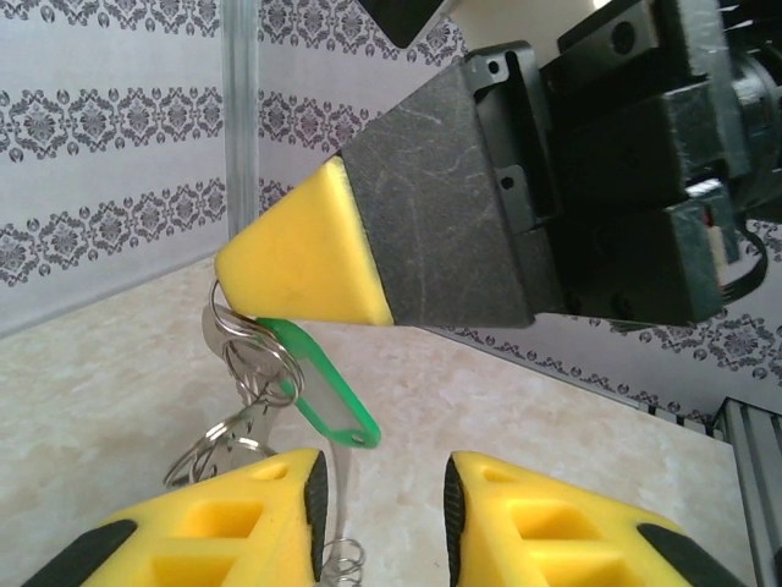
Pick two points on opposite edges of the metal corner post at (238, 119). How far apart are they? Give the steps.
True size ≈ 4.7 cm
Opposite edges: (225, 119), (257, 119)
Size in pixels = 257 - 225 = 32 px
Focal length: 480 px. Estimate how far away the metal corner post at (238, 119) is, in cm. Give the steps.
Depth = focal length × true size / size in pixels = 480 × 4.7 / 32 = 70.5 cm
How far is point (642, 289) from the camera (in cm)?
9.8
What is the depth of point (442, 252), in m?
0.099
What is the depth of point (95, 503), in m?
0.350
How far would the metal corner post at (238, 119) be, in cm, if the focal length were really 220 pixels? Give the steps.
Depth = focal length × true size / size in pixels = 220 × 4.7 / 32 = 32.3 cm
